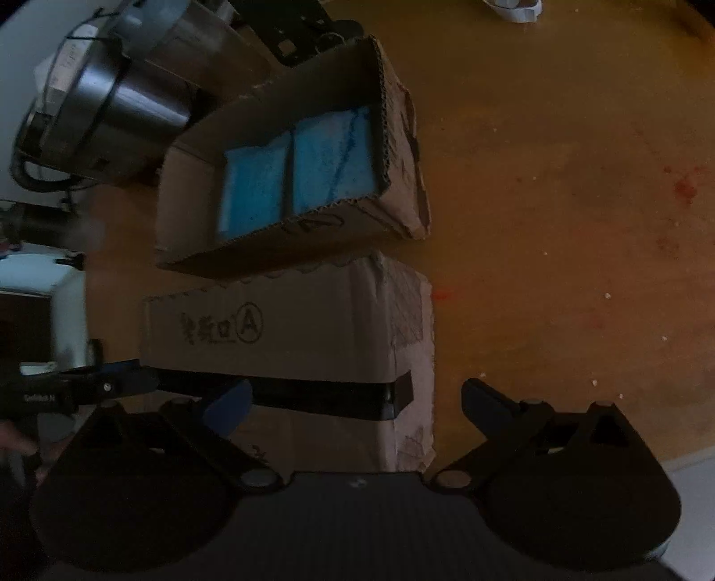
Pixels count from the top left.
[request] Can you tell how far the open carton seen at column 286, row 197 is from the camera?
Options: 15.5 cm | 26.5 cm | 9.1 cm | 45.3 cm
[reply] 26.5 cm
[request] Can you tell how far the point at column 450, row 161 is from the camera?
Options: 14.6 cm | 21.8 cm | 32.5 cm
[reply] 21.8 cm
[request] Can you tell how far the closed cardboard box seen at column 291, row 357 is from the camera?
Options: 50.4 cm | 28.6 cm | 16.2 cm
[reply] 16.2 cm
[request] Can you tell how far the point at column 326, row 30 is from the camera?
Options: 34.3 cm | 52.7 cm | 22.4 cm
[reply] 22.4 cm
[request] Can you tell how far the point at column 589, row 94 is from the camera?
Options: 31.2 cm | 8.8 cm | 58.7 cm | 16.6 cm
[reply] 16.6 cm
